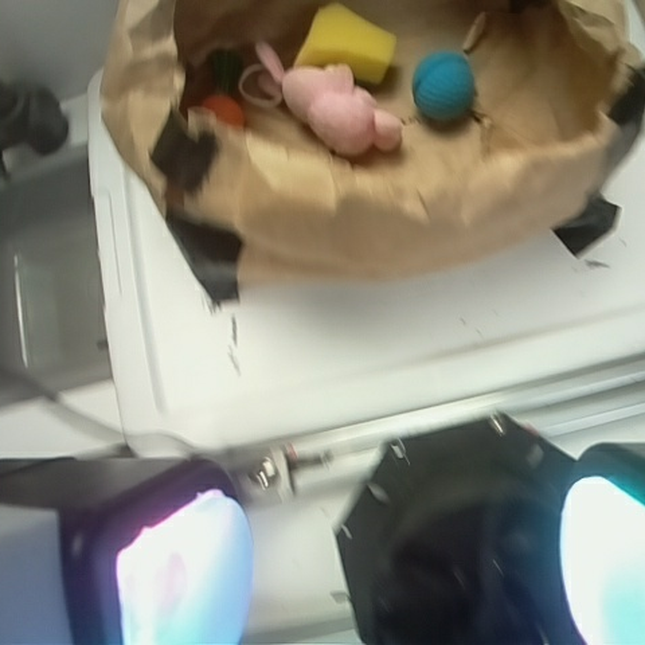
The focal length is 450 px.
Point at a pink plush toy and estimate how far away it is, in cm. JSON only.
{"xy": [324, 97], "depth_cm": 26.0}
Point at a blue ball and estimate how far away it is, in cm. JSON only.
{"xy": [444, 83], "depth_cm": 26.3}
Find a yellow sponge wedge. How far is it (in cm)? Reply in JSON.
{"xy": [343, 36], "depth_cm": 26.6}
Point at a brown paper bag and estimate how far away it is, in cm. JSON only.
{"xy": [468, 188], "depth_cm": 15.8}
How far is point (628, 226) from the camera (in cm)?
28.2
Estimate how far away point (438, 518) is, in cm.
18.5
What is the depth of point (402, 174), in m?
0.295
